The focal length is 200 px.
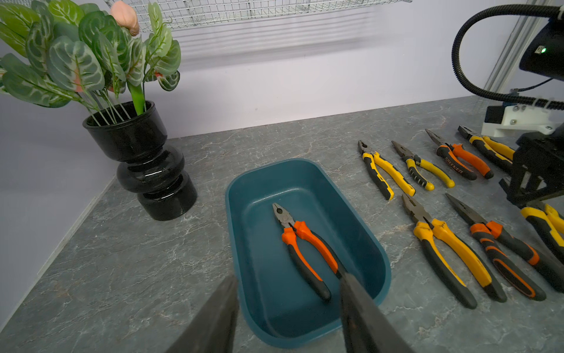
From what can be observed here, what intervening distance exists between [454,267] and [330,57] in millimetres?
527

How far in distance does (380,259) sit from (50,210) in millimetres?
593

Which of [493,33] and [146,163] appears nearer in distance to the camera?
[146,163]

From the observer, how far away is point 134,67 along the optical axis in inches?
10.92

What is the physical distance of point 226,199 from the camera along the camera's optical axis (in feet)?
1.003

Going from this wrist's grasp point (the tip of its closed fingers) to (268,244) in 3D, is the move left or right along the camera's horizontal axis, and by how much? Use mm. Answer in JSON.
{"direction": "left", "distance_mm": 26}

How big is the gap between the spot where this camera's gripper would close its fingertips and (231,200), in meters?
0.247

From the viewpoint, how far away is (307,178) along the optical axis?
37.2 centimetres

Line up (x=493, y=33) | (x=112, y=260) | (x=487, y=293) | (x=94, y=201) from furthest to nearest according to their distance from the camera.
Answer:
(x=493, y=33)
(x=94, y=201)
(x=112, y=260)
(x=487, y=293)

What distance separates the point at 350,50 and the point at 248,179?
0.463 meters

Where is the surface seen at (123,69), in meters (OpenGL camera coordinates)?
(-0.223, 0.135, -0.275)

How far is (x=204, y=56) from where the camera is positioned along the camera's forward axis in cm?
52.8

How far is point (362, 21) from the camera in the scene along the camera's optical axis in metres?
0.525

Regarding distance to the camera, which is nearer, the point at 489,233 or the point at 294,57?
the point at 489,233

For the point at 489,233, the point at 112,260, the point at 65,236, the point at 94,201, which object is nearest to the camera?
the point at 489,233

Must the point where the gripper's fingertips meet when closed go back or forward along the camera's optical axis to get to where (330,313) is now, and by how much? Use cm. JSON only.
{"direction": "forward", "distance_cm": 14.5}

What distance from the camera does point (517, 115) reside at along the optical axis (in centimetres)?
27.7

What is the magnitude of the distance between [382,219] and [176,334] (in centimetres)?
32.8

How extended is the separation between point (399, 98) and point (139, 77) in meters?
0.689

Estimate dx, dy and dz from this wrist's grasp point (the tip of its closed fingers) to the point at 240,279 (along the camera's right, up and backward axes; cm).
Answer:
(-4.7, -5.6, -11.8)

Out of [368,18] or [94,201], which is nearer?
[94,201]

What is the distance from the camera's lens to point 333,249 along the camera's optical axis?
29.8 cm

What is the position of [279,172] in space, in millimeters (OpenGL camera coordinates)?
(-9, 2, -368)

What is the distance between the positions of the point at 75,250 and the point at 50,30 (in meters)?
0.315

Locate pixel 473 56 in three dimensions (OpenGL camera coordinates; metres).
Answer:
(0.572, 0.332, -0.598)

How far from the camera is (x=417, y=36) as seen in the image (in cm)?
55.7

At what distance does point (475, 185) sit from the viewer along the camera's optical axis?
0.370m
